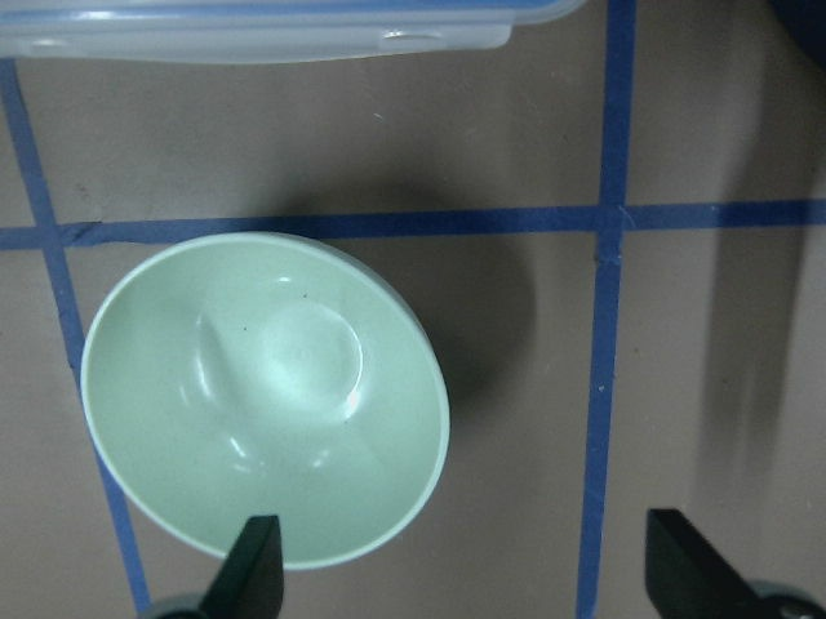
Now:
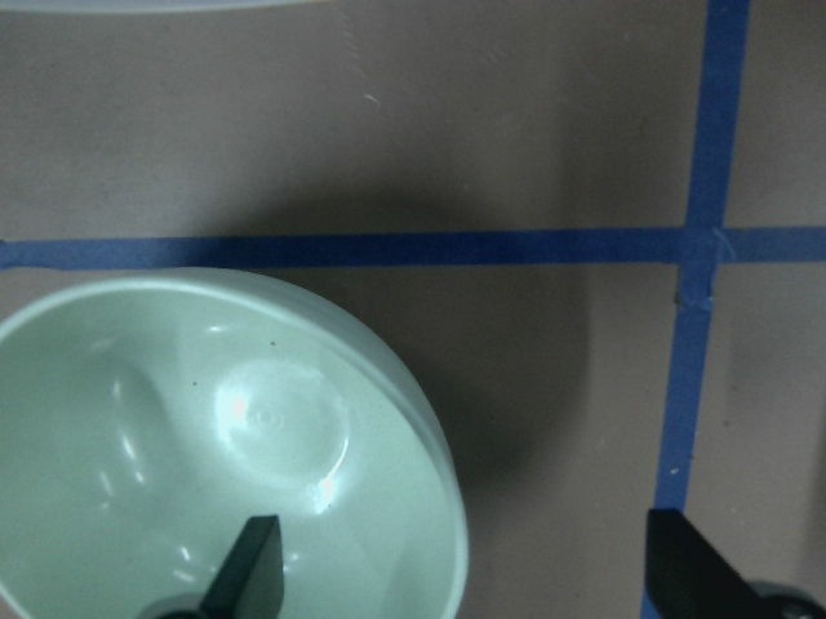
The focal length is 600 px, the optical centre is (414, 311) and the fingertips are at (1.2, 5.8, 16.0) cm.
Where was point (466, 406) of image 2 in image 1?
[447, 342]
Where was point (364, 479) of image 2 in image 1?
[373, 396]
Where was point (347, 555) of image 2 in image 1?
[361, 456]
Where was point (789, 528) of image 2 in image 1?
[688, 430]
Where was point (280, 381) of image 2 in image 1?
[309, 325]
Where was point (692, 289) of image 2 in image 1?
[606, 250]
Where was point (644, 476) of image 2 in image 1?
[580, 393]
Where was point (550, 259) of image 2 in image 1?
[506, 230]
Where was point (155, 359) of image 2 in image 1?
[217, 310]
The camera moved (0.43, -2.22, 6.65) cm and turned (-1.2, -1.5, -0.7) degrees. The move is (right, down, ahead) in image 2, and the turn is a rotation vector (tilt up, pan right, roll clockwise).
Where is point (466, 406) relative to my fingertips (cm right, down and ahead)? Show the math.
In image 1: (447, 342)
Lens distortion: small
Without the rotation = (447, 342) rotated by (1.2, 1.5, 0.7) degrees = (462, 330)
Disparity in y = 330 - 406 = -76 px
Pixels from centre = 330 - 311 = 19 px
Depth = (focal length * move down - pixels from centre * move ahead) / disparity = (600 * (-2.22) - 19 * 6.65) / (-76) = (-1332 - 126.35) / (-76) = -1458.35 / (-76) = 19.2 cm
Right of the camera = (x - centre x) * depth / focal length = (466 - 414) * 19.2 / 600 = 1.7 cm
Down from the camera = (y - centre y) * depth / focal length = (406 - 311) * 19.2 / 600 = 3.0 cm
Offset = (right, down, depth) - fingertips = (1.7, 3.0, 19.2) - (1.2, 5.8, 16.0) = (0.5, -2.8, 3.2) cm
Between the fingers? no
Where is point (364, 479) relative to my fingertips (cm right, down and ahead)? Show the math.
In image 1: (373, 396)
Lens distortion: small
Without the rotation = (373, 396) rotated by (1.2, 1.5, 0.7) degrees = (388, 383)
Disparity in y = 383 - 479 = -96 px
Pixels from centre = 383 - 311 = 72 px
Depth = (focal length * move down - pixels from centre * move ahead) / disparity = (600 * (-2.22) - 72 * 6.65) / (-96) = (-1332 - 478.8) / (-96) = -1810.8 / (-96) = 18.9 cm
Right of the camera = (x - centre x) * depth / focal length = (364 - 414) * 18.9 / 600 = -1.6 cm
Down from the camera = (y - centre y) * depth / focal length = (479 - 311) * 18.9 / 600 = 5.3 cm
Offset = (right, down, depth) - fingertips = (-1.6, 5.3, 18.9) - (1.2, 5.8, 16.0) = (-2.8, -0.5, 2.9) cm
Between the fingers? no
